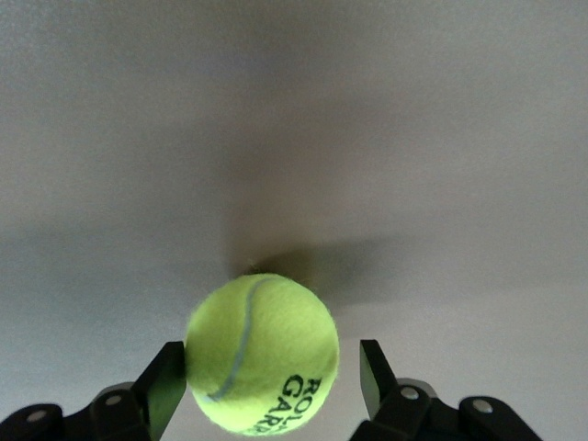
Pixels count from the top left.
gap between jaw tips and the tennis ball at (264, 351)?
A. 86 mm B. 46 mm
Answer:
B
